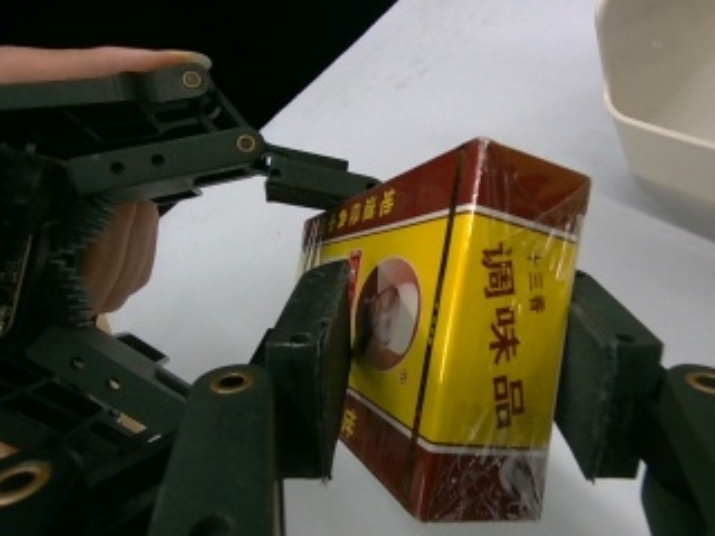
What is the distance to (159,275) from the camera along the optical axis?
437 millimetres

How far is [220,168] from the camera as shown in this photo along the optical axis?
0.446ft

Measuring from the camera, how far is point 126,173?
0.431ft

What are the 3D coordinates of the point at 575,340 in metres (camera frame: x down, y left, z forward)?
(0.013, -0.039, 0.083)

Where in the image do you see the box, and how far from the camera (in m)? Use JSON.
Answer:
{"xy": [454, 358], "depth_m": 0.082}

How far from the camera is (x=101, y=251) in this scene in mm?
164

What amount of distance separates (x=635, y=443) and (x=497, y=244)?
1.49 inches

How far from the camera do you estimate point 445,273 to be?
0.281 ft

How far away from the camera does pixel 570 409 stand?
81mm

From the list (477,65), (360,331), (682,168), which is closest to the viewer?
(360,331)

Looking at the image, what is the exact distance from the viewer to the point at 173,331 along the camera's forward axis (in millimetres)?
383

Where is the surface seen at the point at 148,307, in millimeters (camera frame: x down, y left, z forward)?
(33, 173, 420)

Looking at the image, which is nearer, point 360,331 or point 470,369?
point 470,369

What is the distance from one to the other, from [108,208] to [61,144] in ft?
0.07

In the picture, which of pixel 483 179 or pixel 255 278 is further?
pixel 255 278

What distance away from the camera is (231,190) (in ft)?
1.50

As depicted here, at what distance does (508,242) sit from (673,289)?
0.17 metres

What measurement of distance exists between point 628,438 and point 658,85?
0.782 ft
